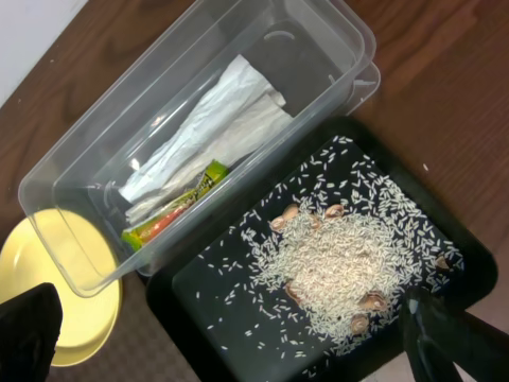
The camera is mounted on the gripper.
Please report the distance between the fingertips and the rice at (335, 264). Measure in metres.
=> 0.260
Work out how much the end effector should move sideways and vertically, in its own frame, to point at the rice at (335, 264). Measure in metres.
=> 0.104 right / 0.131 down
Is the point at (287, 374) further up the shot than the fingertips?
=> no
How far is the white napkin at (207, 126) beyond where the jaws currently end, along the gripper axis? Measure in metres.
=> 0.283
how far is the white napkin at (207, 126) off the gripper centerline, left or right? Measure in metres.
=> 0.021 left
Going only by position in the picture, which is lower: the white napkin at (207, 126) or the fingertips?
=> the fingertips
